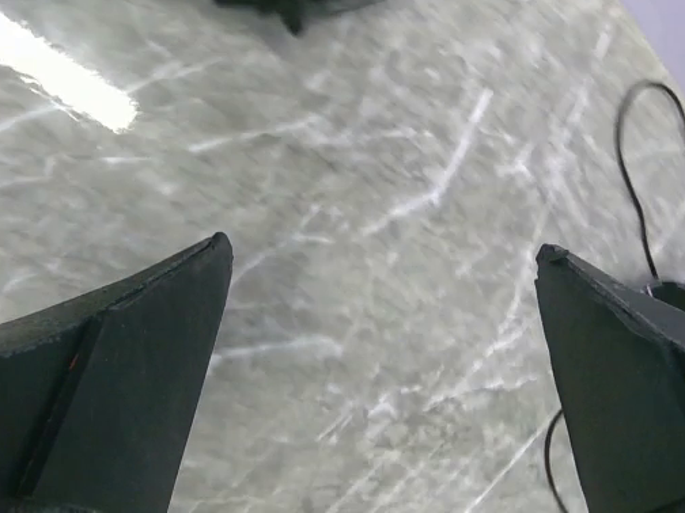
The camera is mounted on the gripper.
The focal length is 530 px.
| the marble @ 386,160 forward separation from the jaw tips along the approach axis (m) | 0.175 |
